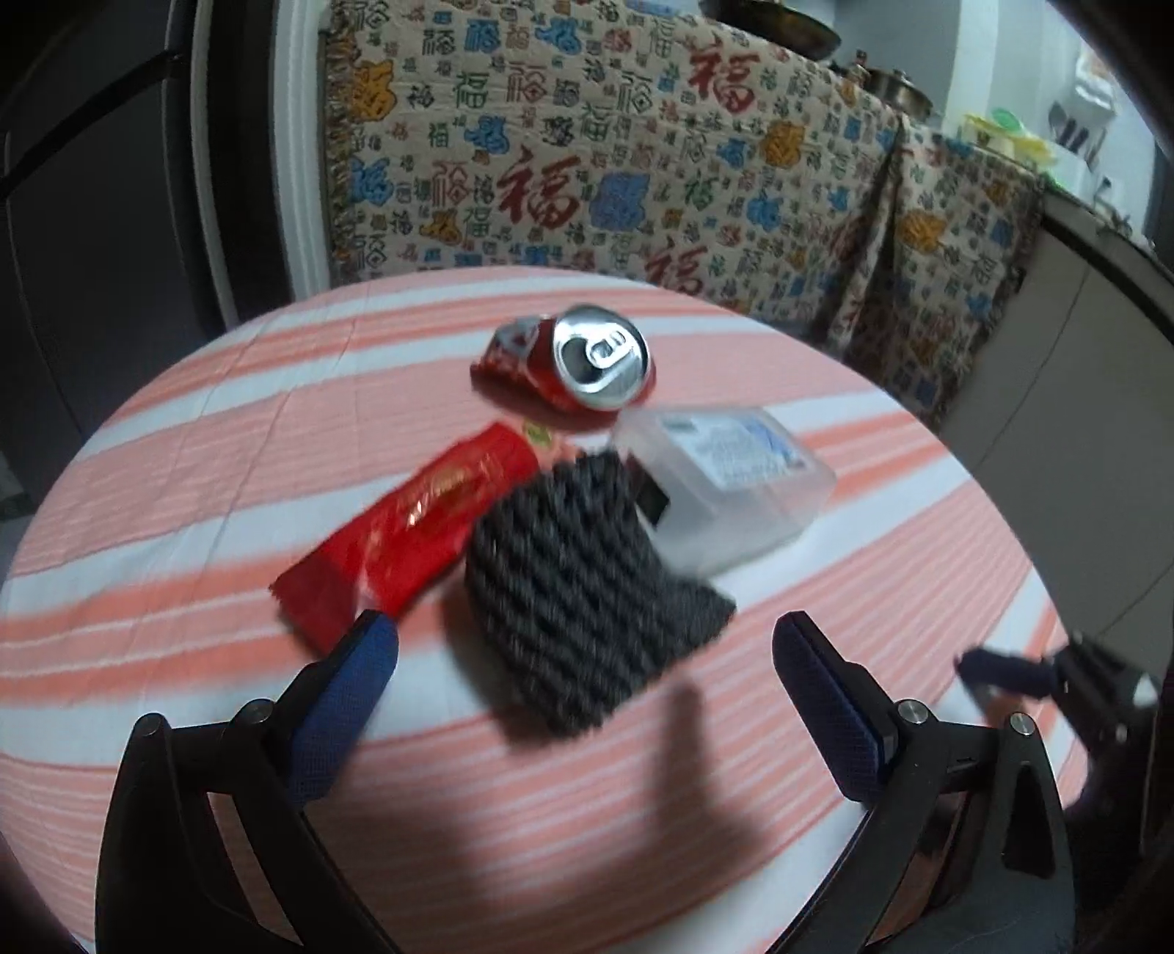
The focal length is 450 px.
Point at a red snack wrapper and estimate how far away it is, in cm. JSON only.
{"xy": [373, 564], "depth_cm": 11.9}
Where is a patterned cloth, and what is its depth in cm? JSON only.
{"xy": [682, 153], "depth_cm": 53.0}
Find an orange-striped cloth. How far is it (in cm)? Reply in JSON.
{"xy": [687, 826], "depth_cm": 10.4}
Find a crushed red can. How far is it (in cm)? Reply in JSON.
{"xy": [585, 359], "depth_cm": 20.3}
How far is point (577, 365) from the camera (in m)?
0.201
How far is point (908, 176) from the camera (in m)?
0.535
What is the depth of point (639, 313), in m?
0.324
